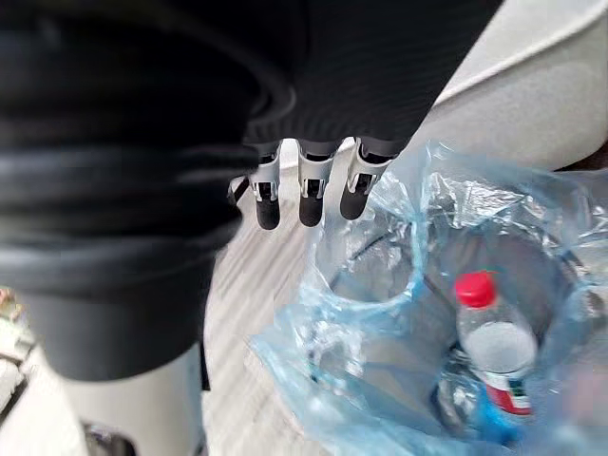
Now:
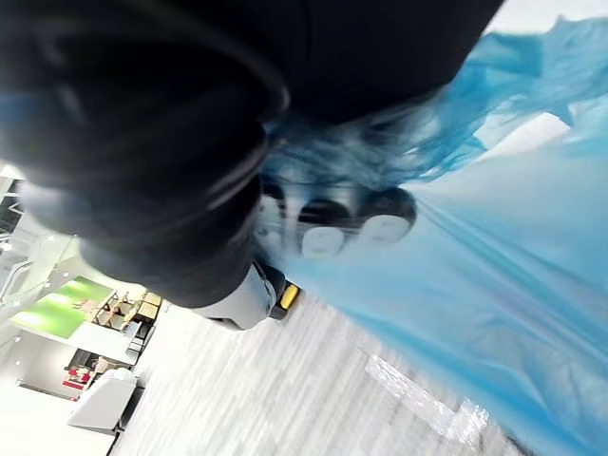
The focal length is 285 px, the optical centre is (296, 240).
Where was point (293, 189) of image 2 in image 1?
moved
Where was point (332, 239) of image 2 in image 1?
moved
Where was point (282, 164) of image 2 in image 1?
moved
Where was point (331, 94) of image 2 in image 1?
moved
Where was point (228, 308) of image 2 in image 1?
on the gripper
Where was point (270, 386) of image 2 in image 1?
hidden
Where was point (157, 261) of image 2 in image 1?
on the gripper
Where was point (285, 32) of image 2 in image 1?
on the gripper
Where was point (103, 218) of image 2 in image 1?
on the gripper
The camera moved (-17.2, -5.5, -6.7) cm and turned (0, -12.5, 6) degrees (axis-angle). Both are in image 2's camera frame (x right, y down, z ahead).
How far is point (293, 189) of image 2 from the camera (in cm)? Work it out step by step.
Match in image 1: it moved, so can't triangulate
Depth ≈ 9.0 cm
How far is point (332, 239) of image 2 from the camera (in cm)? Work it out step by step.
Match in image 1: it moved, so can't triangulate
Depth ≈ 10.2 cm
